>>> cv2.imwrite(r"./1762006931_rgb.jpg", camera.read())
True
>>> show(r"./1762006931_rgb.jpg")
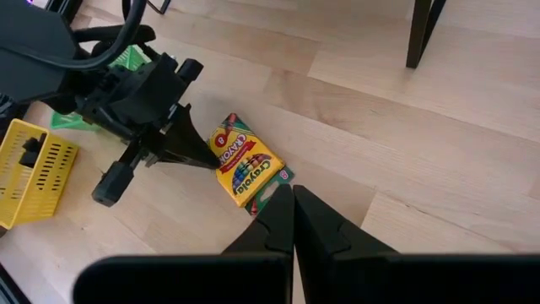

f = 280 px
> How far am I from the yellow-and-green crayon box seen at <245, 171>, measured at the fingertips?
201 mm
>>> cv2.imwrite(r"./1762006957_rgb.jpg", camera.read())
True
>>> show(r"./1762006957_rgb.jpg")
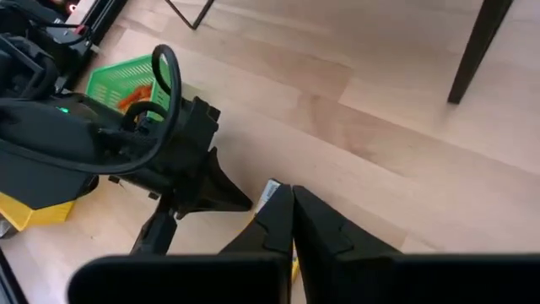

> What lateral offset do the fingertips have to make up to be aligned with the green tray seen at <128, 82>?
247 mm to the left
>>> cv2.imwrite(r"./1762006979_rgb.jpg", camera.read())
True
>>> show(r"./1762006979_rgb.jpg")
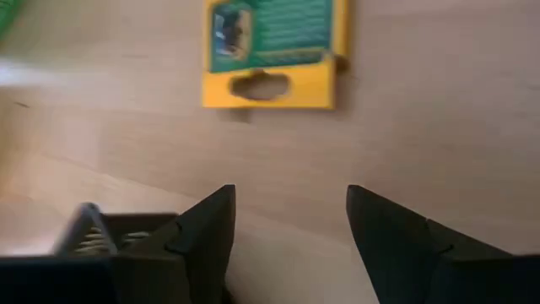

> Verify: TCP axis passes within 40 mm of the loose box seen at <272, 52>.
no
